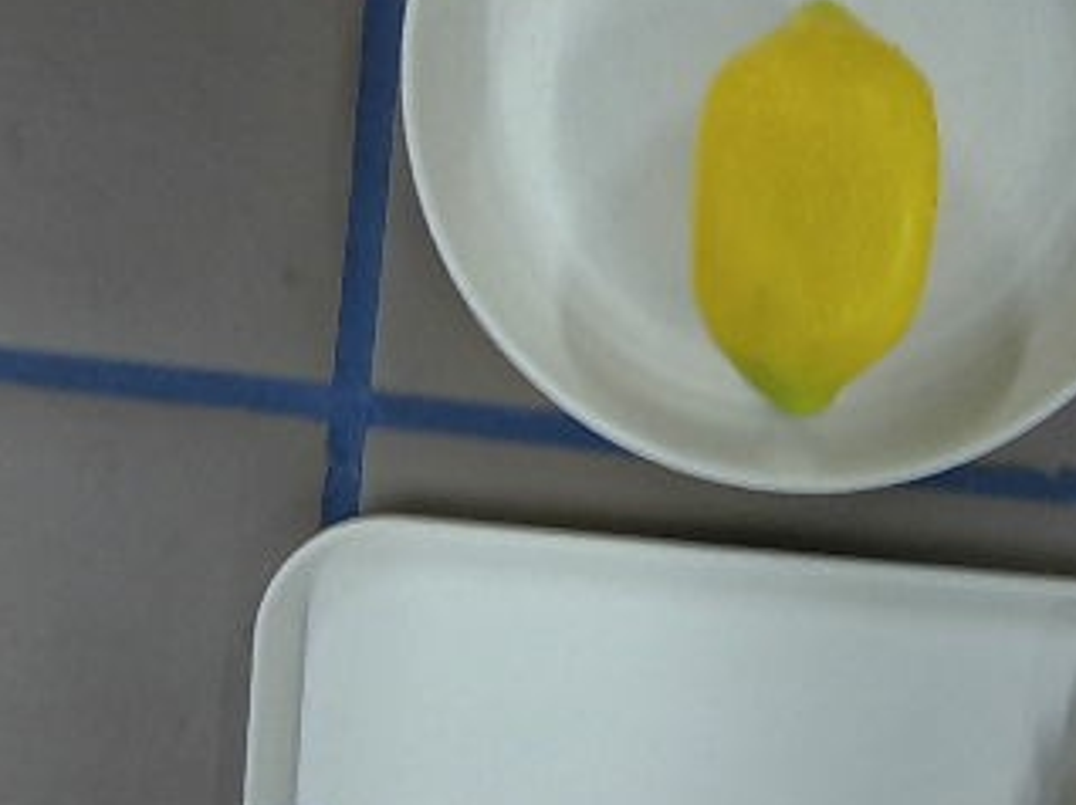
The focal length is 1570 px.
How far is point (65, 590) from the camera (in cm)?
41.8
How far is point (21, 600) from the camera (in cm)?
41.9
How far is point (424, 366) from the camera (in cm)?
41.1
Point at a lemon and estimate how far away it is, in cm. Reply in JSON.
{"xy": [820, 116], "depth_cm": 35.0}
